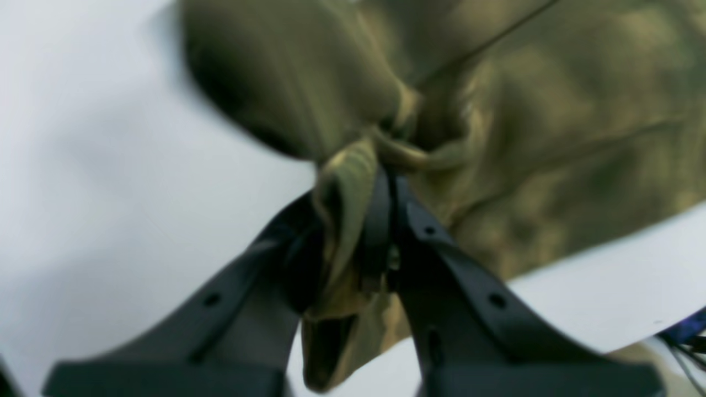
1. Ranking the spot at pixel (28, 372) and the spot at pixel (589, 51) by distance from the camera, which comes out farther?
It would be the spot at pixel (28, 372).
2. i need the depth for the spot at pixel (69, 34)
Answer in m.
Somewhere near 0.163 m.
3. Give the depth of the spot at pixel (614, 279) relative to the camera. Answer in m.
Maybe 0.193 m.
4. Work out how far the spot at pixel (589, 51) is from the spot at pixel (574, 327). Answer in m.
Best guess: 0.172 m.
5. So is the spot at pixel (574, 327) further from the camera than 0.3 m, would you say?
no
6. I'd like the distance from the camera to the spot at pixel (71, 204). Answer in m.
Roughly 0.188 m from the viewpoint.
7. The spot at pixel (186, 183) — depth? Answer in m.
About 0.179 m from the camera.
